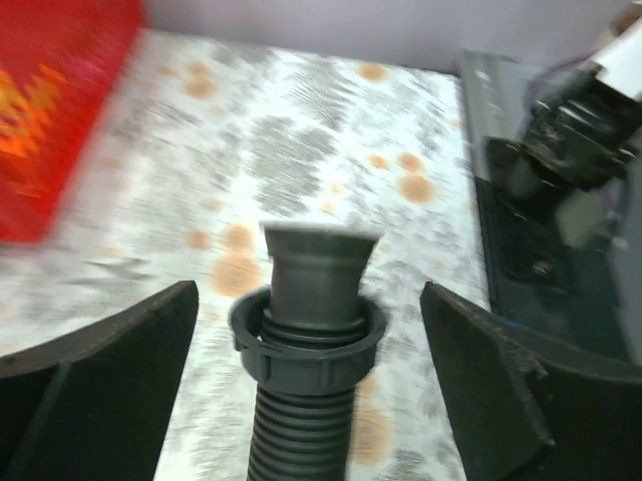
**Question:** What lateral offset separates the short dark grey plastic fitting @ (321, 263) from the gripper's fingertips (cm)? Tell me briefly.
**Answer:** 0.5 cm to the right, more or less.

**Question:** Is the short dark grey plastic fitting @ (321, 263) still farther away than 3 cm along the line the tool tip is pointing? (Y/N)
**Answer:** N.

